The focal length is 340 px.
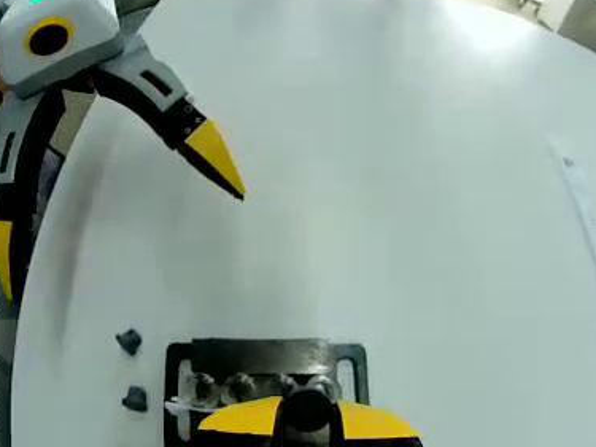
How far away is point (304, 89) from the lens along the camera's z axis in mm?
354

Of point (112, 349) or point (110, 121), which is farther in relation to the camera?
point (110, 121)

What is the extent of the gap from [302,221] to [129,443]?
0.715ft

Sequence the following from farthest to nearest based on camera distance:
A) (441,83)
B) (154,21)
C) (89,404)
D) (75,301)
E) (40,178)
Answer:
(154,21)
(441,83)
(40,178)
(75,301)
(89,404)

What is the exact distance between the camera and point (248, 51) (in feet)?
1.283

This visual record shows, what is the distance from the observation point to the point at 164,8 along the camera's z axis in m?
0.475

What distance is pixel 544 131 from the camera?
35.8cm

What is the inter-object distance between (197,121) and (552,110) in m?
0.500

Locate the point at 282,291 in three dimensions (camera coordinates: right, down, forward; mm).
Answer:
(-12, 50, 242)

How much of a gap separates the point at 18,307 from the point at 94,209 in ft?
0.402

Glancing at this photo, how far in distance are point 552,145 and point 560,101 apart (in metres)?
0.152

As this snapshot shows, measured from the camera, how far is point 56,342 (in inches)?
8.28

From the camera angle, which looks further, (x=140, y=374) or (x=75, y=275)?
(x=75, y=275)

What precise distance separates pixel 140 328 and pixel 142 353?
0.064 ft

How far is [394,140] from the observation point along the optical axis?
32.2 cm

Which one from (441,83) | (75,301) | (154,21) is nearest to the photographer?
(75,301)

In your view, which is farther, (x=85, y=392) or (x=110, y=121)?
(x=110, y=121)

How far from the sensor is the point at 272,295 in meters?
0.241

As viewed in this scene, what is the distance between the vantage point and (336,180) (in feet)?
0.961

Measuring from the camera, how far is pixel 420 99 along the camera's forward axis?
359 mm

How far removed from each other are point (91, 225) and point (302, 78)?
272 mm

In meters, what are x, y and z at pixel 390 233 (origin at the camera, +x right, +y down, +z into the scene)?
(0.075, 0.007, 0.269)

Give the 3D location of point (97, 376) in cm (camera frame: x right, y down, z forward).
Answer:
(-15.0, 11.2, 20.1)
